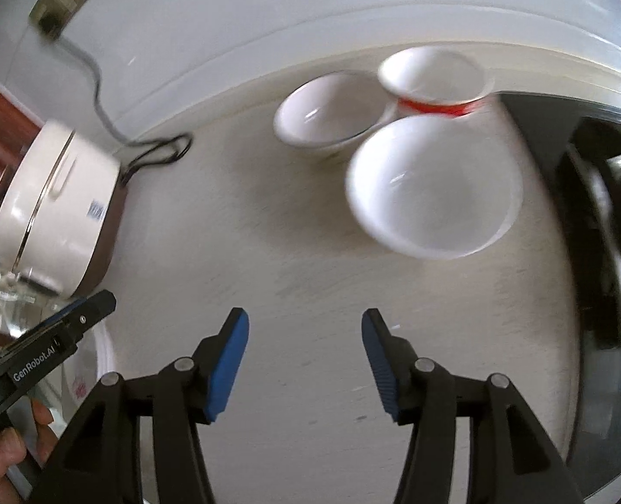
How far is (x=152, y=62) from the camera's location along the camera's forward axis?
26.5cm

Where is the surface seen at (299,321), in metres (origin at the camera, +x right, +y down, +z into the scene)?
(-0.009, 0.059, 0.221)

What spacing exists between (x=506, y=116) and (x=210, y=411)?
398mm

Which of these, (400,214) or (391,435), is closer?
(391,435)

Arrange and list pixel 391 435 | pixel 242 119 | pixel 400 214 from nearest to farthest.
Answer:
pixel 391 435, pixel 400 214, pixel 242 119

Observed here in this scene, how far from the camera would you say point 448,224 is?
204mm

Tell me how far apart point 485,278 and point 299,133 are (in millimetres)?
228

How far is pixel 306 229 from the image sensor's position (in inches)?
10.18

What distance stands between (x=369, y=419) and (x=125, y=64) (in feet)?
1.730

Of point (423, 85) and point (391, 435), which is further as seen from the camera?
point (423, 85)

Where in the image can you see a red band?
(440, 109)

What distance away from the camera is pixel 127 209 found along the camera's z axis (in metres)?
0.358

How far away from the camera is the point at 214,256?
0.271m

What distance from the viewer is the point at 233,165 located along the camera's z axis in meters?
0.328

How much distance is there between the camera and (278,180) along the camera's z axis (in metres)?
0.295

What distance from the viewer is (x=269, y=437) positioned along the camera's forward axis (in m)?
0.182

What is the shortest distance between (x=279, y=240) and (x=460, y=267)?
0.555 feet

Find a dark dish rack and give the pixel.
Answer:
[605, 237]

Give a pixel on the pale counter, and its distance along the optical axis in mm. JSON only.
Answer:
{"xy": [302, 245], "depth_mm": 252}

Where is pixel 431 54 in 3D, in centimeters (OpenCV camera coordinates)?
(14.7, -23.8, 23.3)
